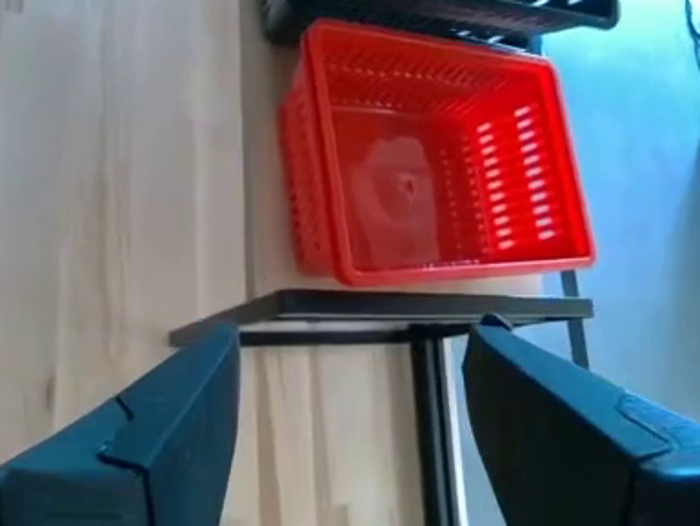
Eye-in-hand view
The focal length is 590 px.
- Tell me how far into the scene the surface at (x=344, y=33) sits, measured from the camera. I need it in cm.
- 25.9 cm
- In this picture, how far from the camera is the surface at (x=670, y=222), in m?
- 2.411 m
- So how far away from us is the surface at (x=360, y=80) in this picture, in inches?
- 11.6 in
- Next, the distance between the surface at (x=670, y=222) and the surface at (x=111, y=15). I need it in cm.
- 245.3 cm
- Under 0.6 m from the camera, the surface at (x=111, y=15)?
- yes
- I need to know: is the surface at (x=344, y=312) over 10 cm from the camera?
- yes
